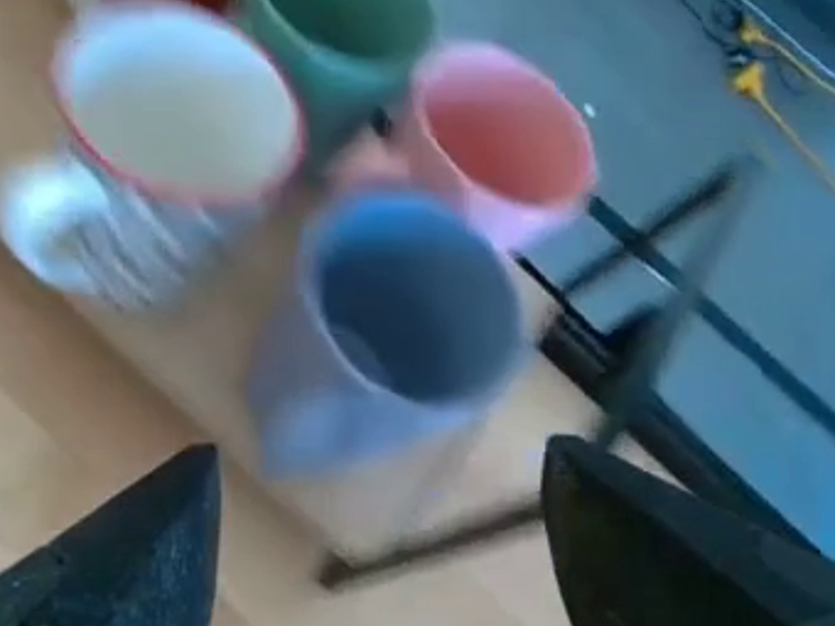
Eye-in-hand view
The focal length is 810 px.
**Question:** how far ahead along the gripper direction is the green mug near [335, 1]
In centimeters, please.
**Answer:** 30.9 centimeters

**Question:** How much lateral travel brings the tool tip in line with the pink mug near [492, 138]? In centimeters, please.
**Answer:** right 7.1 centimeters

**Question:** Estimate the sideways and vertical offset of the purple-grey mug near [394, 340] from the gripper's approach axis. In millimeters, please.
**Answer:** right 23 millimeters, then down 60 millimeters

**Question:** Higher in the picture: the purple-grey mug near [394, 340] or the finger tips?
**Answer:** the purple-grey mug near [394, 340]

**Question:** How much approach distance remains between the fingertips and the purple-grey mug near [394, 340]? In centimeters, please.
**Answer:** 22.1 centimeters

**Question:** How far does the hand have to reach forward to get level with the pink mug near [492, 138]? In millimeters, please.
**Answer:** 282 millimeters

